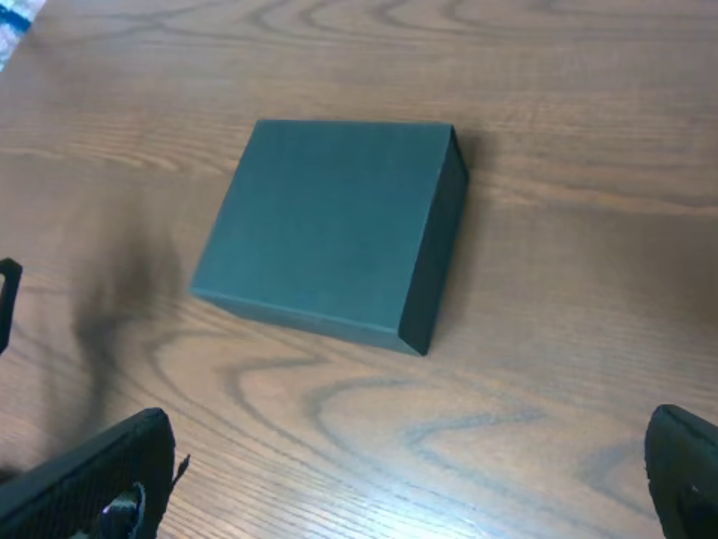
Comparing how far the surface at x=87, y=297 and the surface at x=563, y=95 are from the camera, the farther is the surface at x=87, y=297.
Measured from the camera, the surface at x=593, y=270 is 389mm away.
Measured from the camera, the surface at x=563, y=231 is 411mm away.
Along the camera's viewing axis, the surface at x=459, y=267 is 436mm out.
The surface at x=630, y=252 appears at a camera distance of 382mm.
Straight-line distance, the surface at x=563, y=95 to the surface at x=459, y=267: 203mm.
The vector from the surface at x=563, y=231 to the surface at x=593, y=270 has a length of 44mm.
